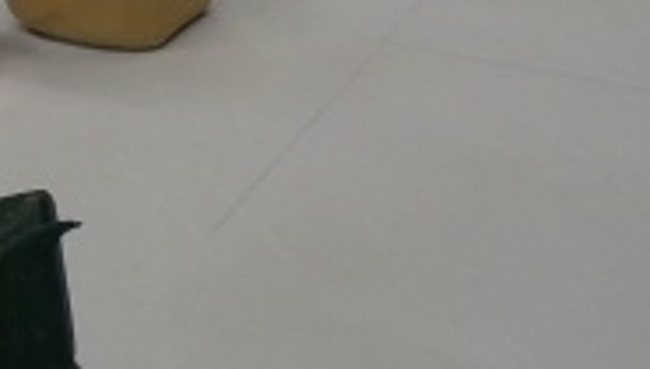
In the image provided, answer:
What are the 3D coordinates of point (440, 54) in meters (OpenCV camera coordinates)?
(0.047, -0.052, 0.302)

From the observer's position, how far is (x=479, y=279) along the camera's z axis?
0.199m

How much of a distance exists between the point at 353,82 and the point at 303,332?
125 millimetres

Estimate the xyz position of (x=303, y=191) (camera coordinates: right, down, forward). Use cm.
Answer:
(-0.6, 0.2, 23.2)

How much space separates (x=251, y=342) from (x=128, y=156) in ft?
0.300

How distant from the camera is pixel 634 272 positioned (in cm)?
20.0

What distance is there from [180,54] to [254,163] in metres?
0.084

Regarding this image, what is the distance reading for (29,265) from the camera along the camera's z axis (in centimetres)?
7.9

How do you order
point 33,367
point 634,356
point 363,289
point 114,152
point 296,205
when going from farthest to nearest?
1. point 114,152
2. point 296,205
3. point 363,289
4. point 634,356
5. point 33,367

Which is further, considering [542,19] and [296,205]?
[542,19]

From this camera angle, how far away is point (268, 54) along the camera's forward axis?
306 millimetres

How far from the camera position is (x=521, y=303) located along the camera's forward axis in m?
0.191

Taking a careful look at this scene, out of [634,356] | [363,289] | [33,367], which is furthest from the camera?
[363,289]

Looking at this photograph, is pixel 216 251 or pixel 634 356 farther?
pixel 216 251

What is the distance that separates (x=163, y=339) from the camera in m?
0.186

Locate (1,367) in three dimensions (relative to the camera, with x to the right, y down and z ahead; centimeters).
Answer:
(-3.1, 1.7, 7.4)

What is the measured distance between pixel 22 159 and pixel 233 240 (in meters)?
0.081

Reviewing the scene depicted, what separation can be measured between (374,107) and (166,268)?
102 mm

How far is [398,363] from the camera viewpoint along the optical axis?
0.582ft

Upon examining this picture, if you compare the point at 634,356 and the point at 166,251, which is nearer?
the point at 634,356

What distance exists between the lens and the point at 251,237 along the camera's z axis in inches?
8.47

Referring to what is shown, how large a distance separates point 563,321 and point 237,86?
15.2cm

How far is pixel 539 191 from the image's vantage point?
0.229 meters
